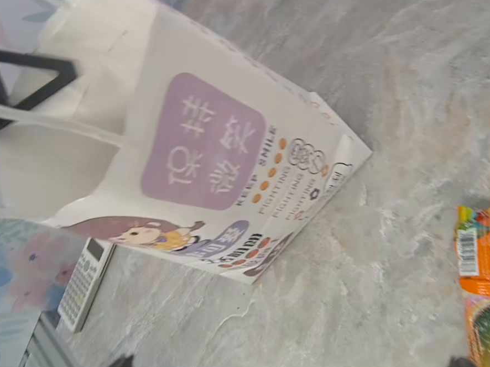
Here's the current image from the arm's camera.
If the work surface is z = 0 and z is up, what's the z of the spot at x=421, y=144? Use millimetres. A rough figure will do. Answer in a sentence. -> Relative to the work surface, the height of the spot at x=421, y=144 is 0 mm.
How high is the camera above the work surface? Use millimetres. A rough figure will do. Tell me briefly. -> The camera is 366 mm above the work surface.
